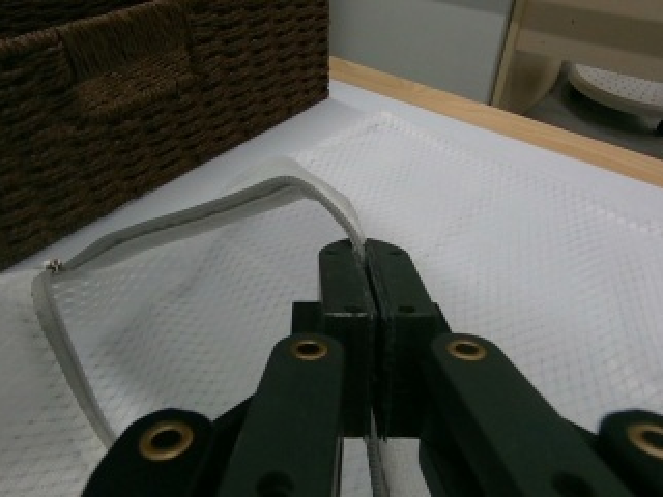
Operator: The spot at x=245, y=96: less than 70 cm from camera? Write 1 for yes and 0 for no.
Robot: 1
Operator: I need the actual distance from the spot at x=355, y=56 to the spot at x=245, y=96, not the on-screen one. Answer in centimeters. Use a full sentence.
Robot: The segment joining the spot at x=355, y=56 and the spot at x=245, y=96 has a length of 134.8 cm.
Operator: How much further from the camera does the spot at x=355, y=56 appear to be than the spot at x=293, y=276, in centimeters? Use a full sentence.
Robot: The front-to-back separation from the spot at x=293, y=276 back to the spot at x=355, y=56 is 131.0 cm.
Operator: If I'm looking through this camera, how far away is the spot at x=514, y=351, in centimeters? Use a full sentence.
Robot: Along the camera's viewing axis, the spot at x=514, y=351 is 22.6 cm out.
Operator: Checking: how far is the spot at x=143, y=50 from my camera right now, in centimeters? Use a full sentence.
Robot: From where the picture was taken, the spot at x=143, y=50 is about 27.4 cm away.
